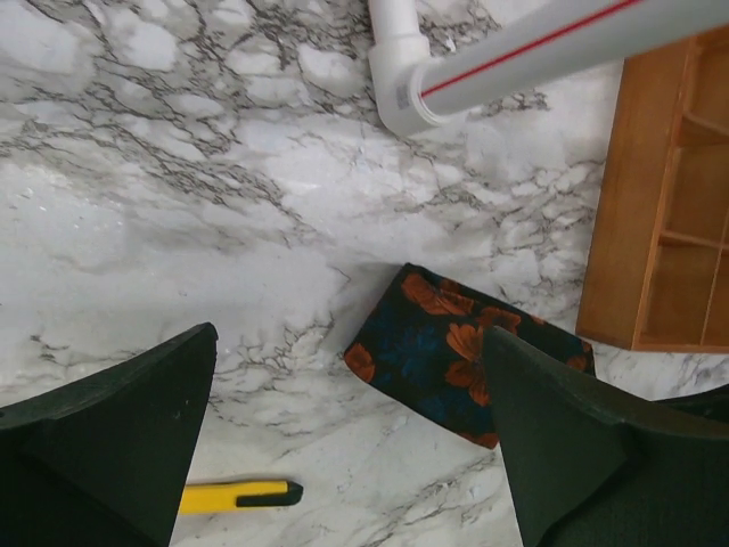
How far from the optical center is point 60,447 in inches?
2.90

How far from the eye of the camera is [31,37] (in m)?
0.188

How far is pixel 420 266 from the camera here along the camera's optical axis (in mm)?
275

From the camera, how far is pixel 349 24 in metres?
0.246

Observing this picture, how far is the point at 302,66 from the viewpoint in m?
0.238

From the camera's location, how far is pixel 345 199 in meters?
0.260

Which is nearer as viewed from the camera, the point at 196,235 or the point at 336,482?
the point at 196,235

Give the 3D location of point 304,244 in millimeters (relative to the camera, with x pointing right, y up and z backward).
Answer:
(-36, 20, -253)

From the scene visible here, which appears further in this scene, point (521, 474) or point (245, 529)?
point (245, 529)

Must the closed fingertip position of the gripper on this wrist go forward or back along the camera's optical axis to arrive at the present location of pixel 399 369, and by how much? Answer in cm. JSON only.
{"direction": "forward", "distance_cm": 8.9}

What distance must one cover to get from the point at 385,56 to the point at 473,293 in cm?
15.8

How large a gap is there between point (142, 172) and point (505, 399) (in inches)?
7.51

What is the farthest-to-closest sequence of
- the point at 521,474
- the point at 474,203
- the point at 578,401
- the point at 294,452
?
1. the point at 474,203
2. the point at 294,452
3. the point at 521,474
4. the point at 578,401

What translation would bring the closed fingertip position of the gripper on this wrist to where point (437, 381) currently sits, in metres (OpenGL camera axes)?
(0.044, -0.036, -0.089)

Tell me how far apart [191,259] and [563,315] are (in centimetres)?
27.7

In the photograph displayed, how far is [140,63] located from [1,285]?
0.118 meters

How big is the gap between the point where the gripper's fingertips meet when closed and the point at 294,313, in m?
0.112

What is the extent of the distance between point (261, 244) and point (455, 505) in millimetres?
240

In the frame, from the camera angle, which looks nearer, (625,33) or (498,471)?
(625,33)

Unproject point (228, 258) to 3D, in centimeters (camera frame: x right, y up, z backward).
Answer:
(-7.4, 1.1, -23.5)

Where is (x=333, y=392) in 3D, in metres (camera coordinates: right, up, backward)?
(-0.021, -0.069, -0.273)

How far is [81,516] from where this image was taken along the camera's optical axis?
79 mm

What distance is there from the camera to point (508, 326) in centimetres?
31.3

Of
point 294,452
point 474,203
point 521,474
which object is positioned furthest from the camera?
point 474,203

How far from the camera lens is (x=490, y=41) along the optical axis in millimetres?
170

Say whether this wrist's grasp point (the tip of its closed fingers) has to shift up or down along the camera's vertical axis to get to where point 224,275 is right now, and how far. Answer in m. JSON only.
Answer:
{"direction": "up", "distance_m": 0.021}

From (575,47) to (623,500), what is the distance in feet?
0.433
